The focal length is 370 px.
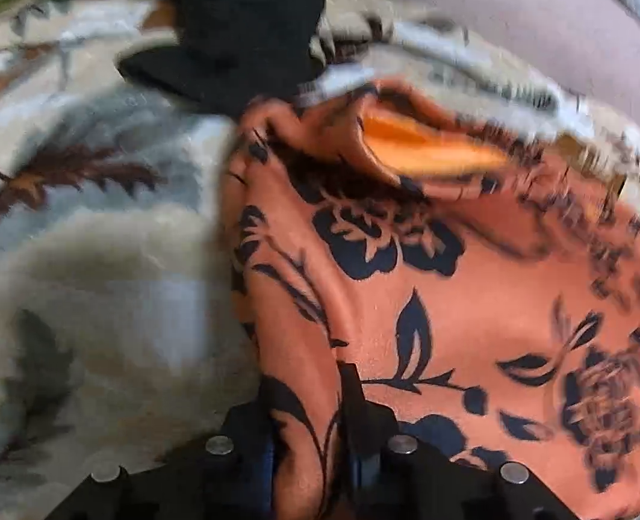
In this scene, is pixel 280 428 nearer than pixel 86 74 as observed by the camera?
Yes

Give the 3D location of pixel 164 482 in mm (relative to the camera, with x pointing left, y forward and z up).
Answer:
(32, 62, -46)

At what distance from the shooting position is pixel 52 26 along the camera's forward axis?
0.637 feet

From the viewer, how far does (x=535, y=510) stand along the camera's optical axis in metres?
0.051

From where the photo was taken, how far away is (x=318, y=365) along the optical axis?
10.0 centimetres

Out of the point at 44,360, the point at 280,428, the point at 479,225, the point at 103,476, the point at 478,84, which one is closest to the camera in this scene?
the point at 103,476

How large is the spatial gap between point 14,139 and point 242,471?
0.685 ft

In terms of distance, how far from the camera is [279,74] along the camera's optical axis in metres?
0.216

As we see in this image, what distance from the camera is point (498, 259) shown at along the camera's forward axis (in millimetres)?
168

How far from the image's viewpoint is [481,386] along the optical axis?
136mm

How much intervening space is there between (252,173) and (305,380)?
91 mm

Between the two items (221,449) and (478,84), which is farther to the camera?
(478,84)

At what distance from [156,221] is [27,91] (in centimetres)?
15.7

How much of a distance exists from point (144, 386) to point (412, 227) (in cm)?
13.0

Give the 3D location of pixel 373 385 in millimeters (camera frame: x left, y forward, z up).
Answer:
(-19, 125, -45)

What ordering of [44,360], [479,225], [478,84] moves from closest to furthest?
[44,360], [479,225], [478,84]

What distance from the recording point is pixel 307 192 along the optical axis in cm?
15.6

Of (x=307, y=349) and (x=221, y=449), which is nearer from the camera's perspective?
(x=221, y=449)

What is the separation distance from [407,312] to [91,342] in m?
0.124

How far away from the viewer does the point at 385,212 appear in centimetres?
16.2

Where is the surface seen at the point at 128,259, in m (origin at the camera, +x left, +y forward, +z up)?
(0.078, 0.137, 0.001)

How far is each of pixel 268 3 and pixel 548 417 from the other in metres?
0.296

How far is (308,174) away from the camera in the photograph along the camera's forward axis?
162mm
